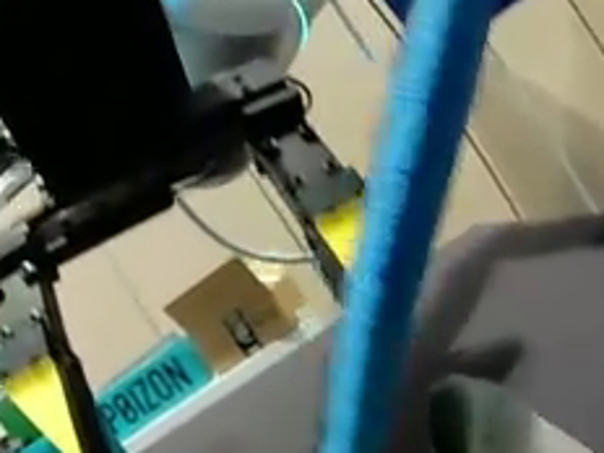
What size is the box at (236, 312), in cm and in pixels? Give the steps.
Actual span: about 26.5 cm
Edges: (195, 343), (269, 290)
Span in the image = sqrt((269 - 195)^2 + (343 - 290)^2) = 91 px
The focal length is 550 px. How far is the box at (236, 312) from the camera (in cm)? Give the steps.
Depth = focal length * actual span / span in the image = 550 * 26.5 / 91 = 160.2 cm
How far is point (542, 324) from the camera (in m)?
0.420
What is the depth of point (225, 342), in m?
1.577
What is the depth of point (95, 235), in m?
0.199
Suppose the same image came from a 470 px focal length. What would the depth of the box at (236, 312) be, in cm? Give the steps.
Depth = focal length * actual span / span in the image = 470 * 26.5 / 91 = 136.9 cm
